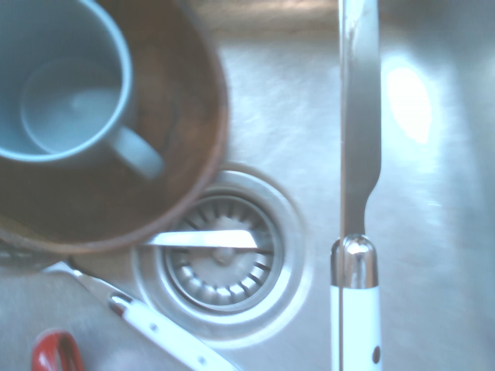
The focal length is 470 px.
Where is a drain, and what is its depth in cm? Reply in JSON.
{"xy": [222, 280], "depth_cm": 29.6}
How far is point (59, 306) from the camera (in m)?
0.28
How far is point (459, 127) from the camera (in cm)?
31.5
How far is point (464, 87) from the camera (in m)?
0.31
